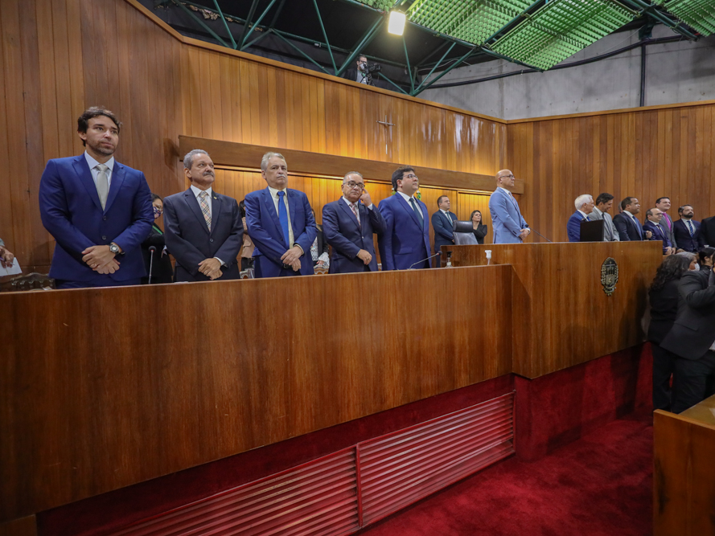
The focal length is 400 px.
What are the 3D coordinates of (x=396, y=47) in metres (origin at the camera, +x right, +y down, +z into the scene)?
(0.73, -4.07, 7.39)

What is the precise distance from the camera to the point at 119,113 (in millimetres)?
3010

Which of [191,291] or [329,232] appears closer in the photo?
[191,291]

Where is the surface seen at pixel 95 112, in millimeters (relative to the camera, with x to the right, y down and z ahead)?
(-1114, -661, 1750)

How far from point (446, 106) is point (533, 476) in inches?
201

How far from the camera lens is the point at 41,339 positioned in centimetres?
104

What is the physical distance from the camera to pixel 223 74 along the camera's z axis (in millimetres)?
4069

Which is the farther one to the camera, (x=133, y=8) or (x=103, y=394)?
(x=133, y=8)

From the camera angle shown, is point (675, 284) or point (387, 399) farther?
point (675, 284)

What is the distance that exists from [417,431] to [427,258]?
1.22 metres

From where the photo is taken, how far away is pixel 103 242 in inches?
70.0

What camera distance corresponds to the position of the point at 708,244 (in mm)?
5079

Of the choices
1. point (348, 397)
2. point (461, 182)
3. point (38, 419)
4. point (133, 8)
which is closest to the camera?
point (38, 419)

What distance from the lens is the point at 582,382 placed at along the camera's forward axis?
7.70 feet

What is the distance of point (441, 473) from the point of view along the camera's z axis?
1.87m

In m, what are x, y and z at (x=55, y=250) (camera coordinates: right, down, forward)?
(-1.24, -0.07, 1.70)

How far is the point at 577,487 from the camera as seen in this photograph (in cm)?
186

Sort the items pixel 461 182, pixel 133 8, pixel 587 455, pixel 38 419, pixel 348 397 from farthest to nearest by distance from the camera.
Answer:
pixel 461 182 → pixel 133 8 → pixel 587 455 → pixel 348 397 → pixel 38 419

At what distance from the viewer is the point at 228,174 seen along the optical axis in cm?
415

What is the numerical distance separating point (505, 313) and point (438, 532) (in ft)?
3.50

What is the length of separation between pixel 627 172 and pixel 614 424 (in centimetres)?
486

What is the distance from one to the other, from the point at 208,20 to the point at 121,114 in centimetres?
401

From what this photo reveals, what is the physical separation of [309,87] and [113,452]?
14.3ft
